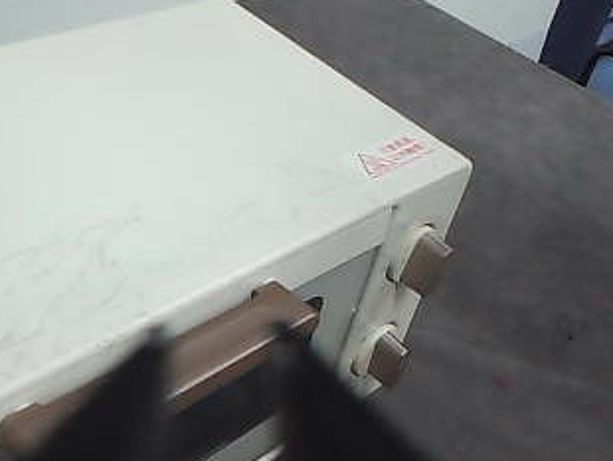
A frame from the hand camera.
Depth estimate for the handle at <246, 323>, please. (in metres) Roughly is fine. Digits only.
0.37
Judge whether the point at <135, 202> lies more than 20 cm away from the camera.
Yes
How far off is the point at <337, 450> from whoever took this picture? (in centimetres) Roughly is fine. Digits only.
9
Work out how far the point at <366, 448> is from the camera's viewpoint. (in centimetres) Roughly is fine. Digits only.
9
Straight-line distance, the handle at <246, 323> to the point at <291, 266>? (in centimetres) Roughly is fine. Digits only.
4
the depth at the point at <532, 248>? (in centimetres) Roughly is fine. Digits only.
79
